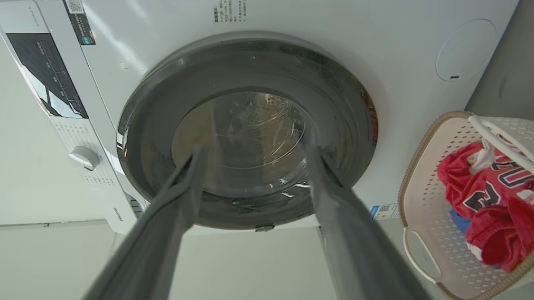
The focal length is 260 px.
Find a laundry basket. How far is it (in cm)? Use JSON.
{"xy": [471, 282], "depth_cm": 44.4}
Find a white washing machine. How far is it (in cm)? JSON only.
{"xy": [245, 56], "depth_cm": 36.1}
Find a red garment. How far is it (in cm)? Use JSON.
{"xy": [508, 221], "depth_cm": 37.9}
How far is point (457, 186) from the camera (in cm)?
47.3
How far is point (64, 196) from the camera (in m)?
1.443
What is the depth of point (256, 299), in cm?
122.2
